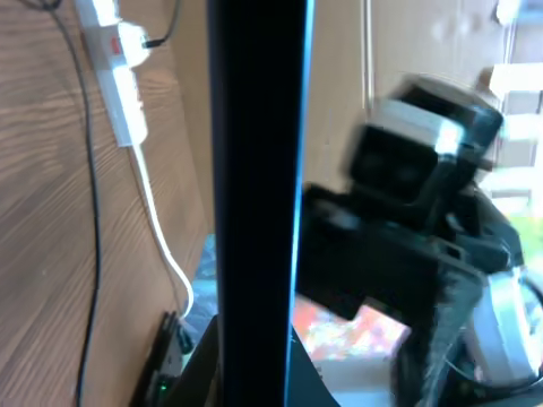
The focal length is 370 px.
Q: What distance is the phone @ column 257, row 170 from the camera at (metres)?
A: About 0.048 metres from the camera.
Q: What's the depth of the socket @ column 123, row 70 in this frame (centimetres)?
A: It's 47.3 centimetres away.
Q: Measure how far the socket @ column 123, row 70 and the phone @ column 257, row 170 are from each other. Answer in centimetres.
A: About 49.6 centimetres apart.
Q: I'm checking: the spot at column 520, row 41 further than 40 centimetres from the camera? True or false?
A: True
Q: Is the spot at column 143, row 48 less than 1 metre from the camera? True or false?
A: True
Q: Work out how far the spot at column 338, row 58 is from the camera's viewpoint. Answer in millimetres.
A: Maybe 832 millimetres.
